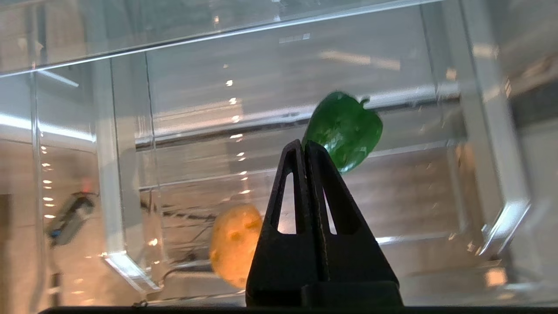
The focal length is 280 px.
Measured from the camera, the closer of pixel column 287, row 128 and pixel column 132, row 223 is pixel column 132, row 223.
The potato @ column 233, row 248 is at a depth of 292 millimeters.
The camera sees the pepper @ column 344, row 128 at a depth of 272 millimeters.
